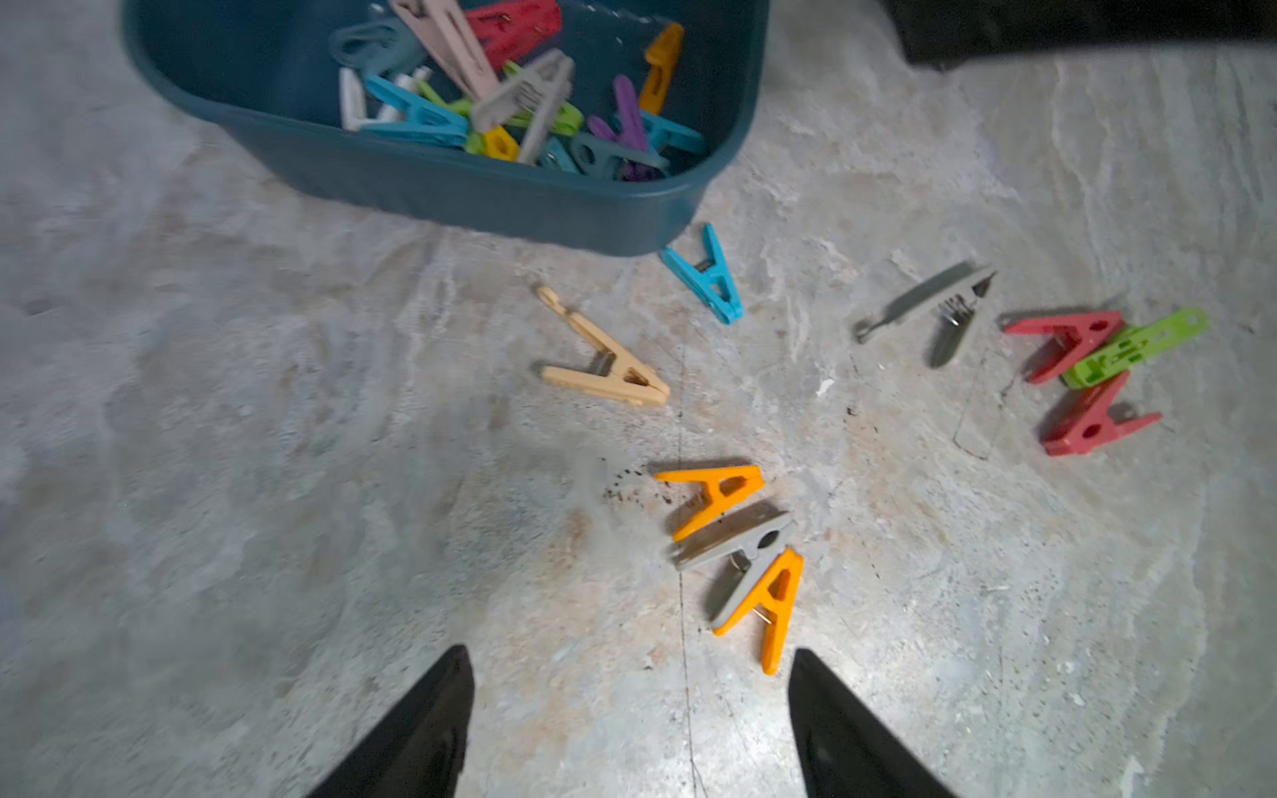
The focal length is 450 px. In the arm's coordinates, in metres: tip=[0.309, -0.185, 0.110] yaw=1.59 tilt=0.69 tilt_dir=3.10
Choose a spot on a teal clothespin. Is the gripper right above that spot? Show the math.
Teal clothespin: pixel (707, 278)
Going straight down, the gripper lands at: (620, 584)
Error right in the picture ~ 0.043 m
Error up in the picture ~ 0.132 m
Picture right, in the arm's axes = (cos(yaw), sin(yaw)) = (cos(1.59), sin(1.59)) = (-0.019, 1.000)
Picture up, in the arm's axes = (-sin(yaw), cos(yaw)) = (-1.000, -0.019)
Move = error right * picture right + error up * picture up = 0.043 * (-0.019, 1.000) + 0.132 * (-1.000, -0.019) = (-0.133, 0.040) m
Target = tip + move = (0.309, -0.185) + (-0.133, 0.040) = (0.176, -0.145) m
Distance to move = sqrt((-0.133)**2 + 0.040**2) = 0.139 m
Lined up (within 0.02 m)? 0.139 >= 0.02, so no
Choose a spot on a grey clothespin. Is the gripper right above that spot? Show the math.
Grey clothespin: pixel (755, 544)
Going straight down, the gripper lands at: (620, 584)
Error right in the picture ~ 0.058 m
Error up in the picture ~ 0.016 m
Picture right, in the arm's axes = (cos(yaw), sin(yaw)) = (cos(1.59), sin(1.59)) = (-0.019, 1.000)
Picture up, in the arm's axes = (-sin(yaw), cos(yaw)) = (-1.000, -0.019)
Move = error right * picture right + error up * picture up = 0.058 * (-0.019, 1.000) + 0.016 * (-1.000, -0.019) = (-0.017, 0.058) m
Target = tip + move = (0.309, -0.185) + (-0.017, 0.058) = (0.292, -0.127) m
Distance to move = sqrt((-0.017)**2 + 0.058**2) = 0.060 m
Lined up (within 0.02 m)? 0.060 >= 0.02, so no
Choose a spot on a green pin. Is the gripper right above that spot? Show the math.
Green pin: pixel (1141, 342)
Going straight down, the gripper lands at: (620, 584)
Error right in the picture ~ 0.249 m
Error up in the picture ~ 0.101 m
Picture right, in the arm's axes = (cos(yaw), sin(yaw)) = (cos(1.59), sin(1.59)) = (-0.019, 1.000)
Picture up, in the arm's axes = (-sin(yaw), cos(yaw)) = (-1.000, -0.019)
Move = error right * picture right + error up * picture up = 0.249 * (-0.019, 1.000) + 0.101 * (-1.000, -0.019) = (-0.106, 0.247) m
Target = tip + move = (0.309, -0.185) + (-0.106, 0.247) = (0.203, 0.062) m
Distance to move = sqrt((-0.106)**2 + 0.247**2) = 0.269 m
Lined up (within 0.02 m)? 0.269 >= 0.02, so no
